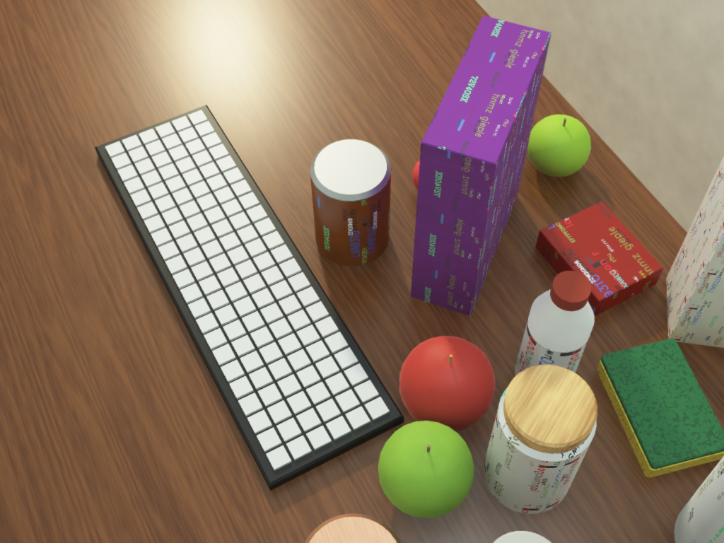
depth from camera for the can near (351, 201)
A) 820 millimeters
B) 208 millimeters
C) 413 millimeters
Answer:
A
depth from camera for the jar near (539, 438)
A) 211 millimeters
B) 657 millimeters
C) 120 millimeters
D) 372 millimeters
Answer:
B
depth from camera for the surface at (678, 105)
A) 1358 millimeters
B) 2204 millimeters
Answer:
A
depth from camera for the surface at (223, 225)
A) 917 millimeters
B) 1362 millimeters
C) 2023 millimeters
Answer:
A
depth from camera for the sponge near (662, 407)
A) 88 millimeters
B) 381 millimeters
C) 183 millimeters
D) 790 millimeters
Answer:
D
